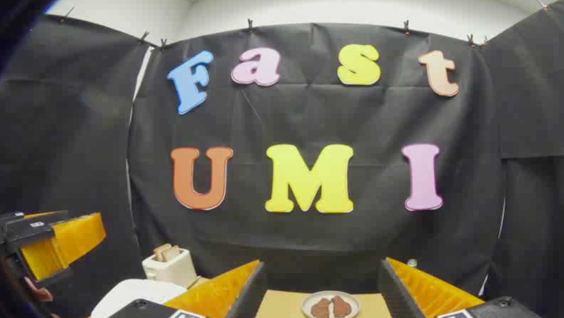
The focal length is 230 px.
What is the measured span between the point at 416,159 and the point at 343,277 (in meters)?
0.652

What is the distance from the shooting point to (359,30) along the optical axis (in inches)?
40.58

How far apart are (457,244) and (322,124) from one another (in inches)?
34.16

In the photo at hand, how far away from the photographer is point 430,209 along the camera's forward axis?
78.2cm

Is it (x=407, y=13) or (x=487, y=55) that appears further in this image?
(x=407, y=13)

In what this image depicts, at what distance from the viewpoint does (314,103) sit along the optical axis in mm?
993

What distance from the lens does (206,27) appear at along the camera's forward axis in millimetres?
1177

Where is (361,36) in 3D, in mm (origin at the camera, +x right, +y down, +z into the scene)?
(391, -761, 1022)

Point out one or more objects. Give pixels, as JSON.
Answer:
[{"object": "rice cooker", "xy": [137, 295]}]

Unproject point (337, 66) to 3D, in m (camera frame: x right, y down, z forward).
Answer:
(0.249, -0.517, 1.010)

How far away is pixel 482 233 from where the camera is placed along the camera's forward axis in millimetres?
679

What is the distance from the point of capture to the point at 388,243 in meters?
0.799

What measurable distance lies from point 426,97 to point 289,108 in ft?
2.143

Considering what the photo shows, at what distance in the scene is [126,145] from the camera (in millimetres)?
915

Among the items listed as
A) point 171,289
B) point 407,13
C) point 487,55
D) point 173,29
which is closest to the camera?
point 171,289

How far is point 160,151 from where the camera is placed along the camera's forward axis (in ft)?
3.327

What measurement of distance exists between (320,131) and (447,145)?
58.0 cm

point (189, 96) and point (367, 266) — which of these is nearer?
point (367, 266)
